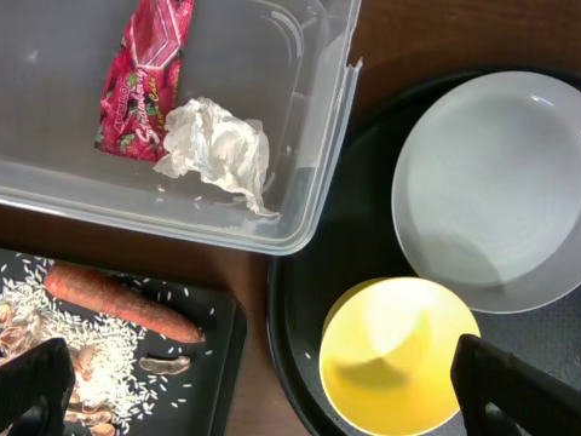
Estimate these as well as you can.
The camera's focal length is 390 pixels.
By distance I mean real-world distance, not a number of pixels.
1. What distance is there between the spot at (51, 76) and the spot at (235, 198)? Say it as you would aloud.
seventeen centimetres
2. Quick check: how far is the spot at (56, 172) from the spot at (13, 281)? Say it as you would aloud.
nine centimetres
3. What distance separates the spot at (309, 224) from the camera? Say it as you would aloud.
twenty-two centimetres
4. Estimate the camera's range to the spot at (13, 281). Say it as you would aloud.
thirty centimetres
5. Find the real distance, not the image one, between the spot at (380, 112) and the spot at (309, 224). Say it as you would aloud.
fourteen centimetres
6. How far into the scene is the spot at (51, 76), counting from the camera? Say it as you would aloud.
twenty-nine centimetres
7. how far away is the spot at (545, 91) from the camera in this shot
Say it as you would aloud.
thirty-two centimetres
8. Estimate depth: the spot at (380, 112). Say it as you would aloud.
thirty-one centimetres
